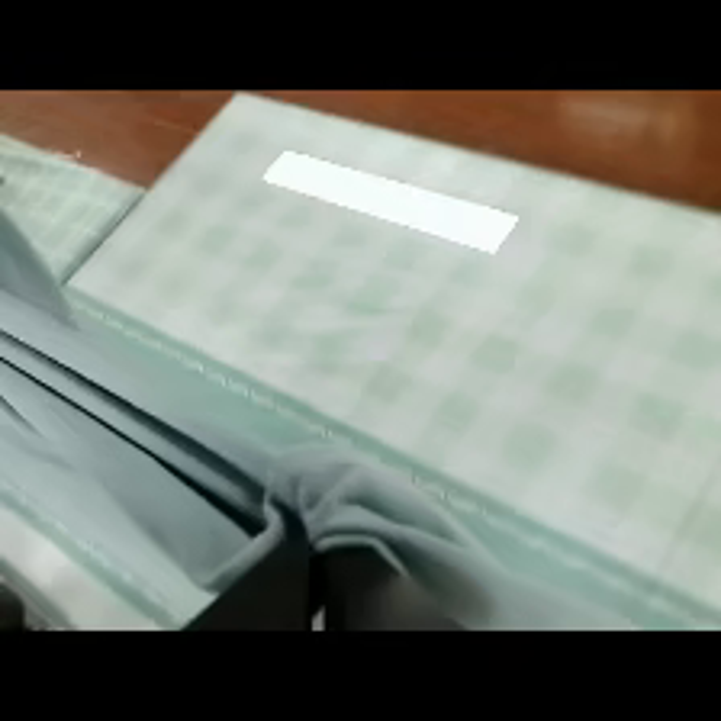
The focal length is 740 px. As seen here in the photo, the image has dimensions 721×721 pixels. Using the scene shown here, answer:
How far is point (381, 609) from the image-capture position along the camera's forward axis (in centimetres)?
13.8
